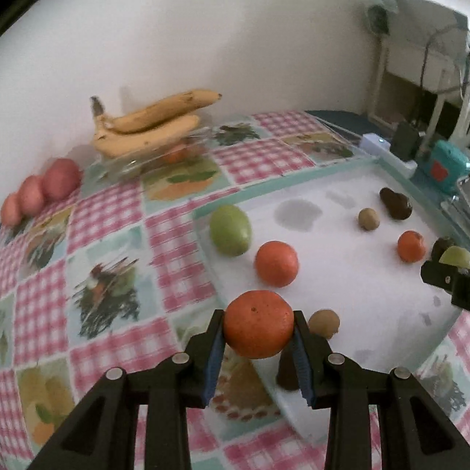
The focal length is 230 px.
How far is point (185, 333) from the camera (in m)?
0.179
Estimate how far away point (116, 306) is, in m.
0.189
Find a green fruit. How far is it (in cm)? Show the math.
Position in the image: (229, 223)
Edges: (230, 205), (230, 256)
Apparent span = 256 - 205 = 51 px
Actual span ~ 4.8 cm
Distance from the camera = focal length * actual span / apparent span = 230 * 4.8 / 51 = 21.6 cm
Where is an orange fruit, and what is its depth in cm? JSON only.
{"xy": [258, 322], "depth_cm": 9.5}
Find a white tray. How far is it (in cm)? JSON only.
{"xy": [394, 319], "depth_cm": 18.1}
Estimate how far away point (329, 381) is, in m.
0.066
